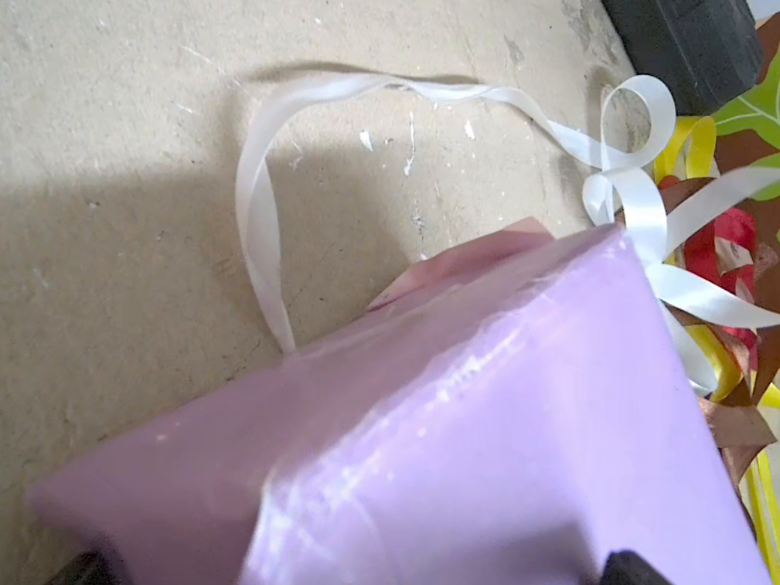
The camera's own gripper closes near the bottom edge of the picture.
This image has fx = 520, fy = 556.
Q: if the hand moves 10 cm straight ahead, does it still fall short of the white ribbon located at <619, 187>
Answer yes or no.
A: Yes
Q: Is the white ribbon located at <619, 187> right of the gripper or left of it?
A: Right
